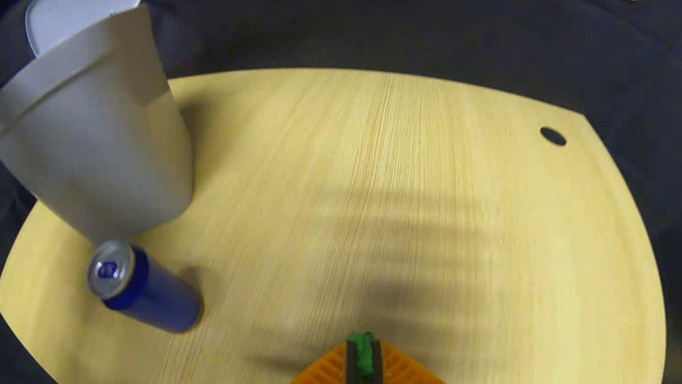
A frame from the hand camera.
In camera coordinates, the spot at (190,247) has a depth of 30 centimeters.
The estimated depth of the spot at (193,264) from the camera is 29 centimeters.
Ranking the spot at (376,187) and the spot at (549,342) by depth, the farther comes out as the spot at (376,187).
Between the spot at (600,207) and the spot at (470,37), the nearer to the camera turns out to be the spot at (600,207).
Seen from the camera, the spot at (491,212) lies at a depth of 30 centimeters.
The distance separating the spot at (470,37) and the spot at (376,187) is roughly 37 centimeters.
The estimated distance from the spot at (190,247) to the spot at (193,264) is 3 centimeters.
